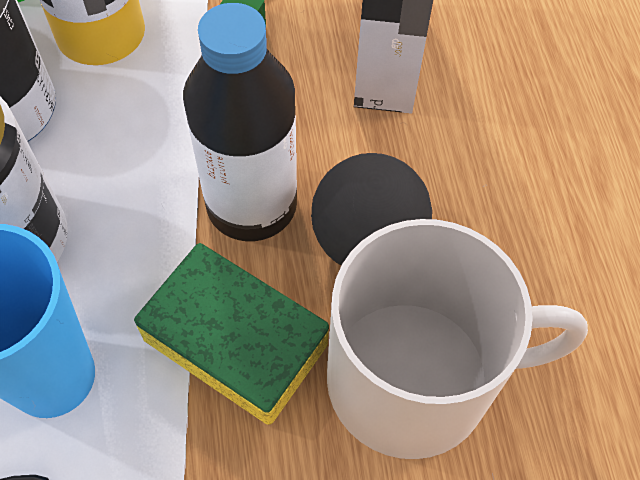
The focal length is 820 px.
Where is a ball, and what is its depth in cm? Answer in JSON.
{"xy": [365, 201], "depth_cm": 42.1}
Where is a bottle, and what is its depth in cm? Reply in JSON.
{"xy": [242, 125], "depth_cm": 38.6}
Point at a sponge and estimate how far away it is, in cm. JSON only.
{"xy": [233, 332], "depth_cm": 42.1}
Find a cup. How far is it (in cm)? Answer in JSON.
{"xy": [56, 343], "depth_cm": 35.8}
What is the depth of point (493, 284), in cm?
39.2
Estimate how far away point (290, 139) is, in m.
0.418
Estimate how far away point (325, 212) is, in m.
0.432
